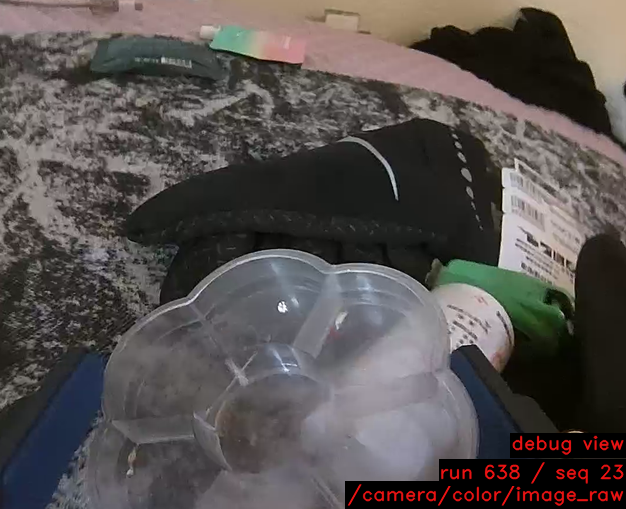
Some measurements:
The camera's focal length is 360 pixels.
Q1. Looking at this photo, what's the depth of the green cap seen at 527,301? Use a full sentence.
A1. The green cap seen at 527,301 has a depth from the camera of 145 mm.

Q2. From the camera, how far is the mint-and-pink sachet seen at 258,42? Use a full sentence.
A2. Looking through the camera, the mint-and-pink sachet seen at 258,42 is about 294 mm away.

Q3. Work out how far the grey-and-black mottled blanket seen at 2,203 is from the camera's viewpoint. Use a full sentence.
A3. The grey-and-black mottled blanket seen at 2,203 lies at roughly 140 mm from the camera.

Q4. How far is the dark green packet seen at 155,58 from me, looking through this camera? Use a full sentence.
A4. The distance from the camera to the dark green packet seen at 155,58 is 232 mm.

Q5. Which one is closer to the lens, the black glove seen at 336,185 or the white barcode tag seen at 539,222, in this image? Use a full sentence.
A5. Of the black glove seen at 336,185 and the white barcode tag seen at 539,222, the lower depth value goes to the black glove.

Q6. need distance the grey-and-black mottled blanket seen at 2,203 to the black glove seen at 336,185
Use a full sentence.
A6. The distance from the grey-and-black mottled blanket seen at 2,203 to the black glove seen at 336,185 is 144 mm.

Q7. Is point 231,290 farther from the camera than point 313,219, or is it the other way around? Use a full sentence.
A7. Of point 231,290 and point 313,219, the more distant from the viewpoint is point 313,219.

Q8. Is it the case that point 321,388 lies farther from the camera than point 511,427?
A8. Yes

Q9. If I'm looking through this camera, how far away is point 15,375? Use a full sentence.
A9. By my estimate, point 15,375 is 103 mm from the camera.

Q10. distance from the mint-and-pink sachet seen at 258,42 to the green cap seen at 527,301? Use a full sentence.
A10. The mint-and-pink sachet seen at 258,42 and the green cap seen at 527,301 sit about 268 mm from each other.

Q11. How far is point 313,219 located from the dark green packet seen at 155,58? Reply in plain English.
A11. Straight-line distance, point 313,219 to the dark green packet seen at 155,58: 167 mm.

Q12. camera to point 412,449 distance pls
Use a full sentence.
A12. The range from the camera to point 412,449 is 85 mm.

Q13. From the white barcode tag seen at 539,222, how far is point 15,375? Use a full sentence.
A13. The actual distance between the white barcode tag seen at 539,222 and point 15,375 is close to 291 mm.

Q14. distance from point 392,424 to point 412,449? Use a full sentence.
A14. Measured in 3D, the distance from point 392,424 to point 412,449 is 8 mm.

